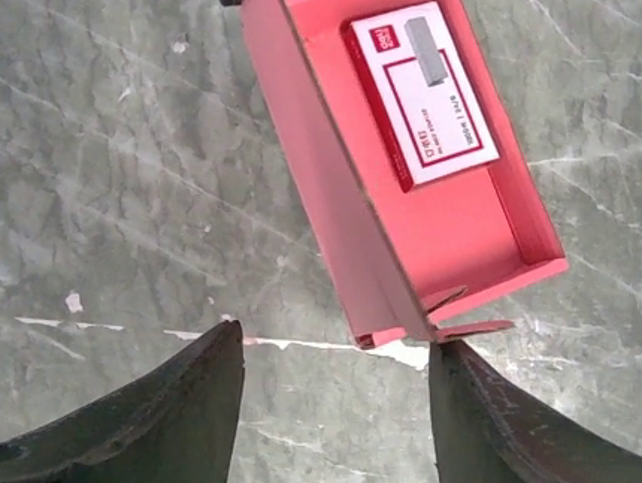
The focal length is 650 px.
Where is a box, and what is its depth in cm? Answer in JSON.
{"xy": [439, 141], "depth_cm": 25.2}
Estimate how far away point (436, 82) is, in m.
0.254
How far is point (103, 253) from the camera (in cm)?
25.9
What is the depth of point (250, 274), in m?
0.264
